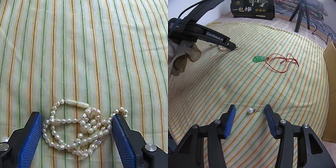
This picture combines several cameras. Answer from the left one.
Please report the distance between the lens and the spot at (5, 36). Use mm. 132
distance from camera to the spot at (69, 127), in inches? 4.6
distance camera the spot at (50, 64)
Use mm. 130
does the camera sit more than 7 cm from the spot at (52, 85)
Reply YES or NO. YES
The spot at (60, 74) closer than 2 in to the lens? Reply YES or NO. NO
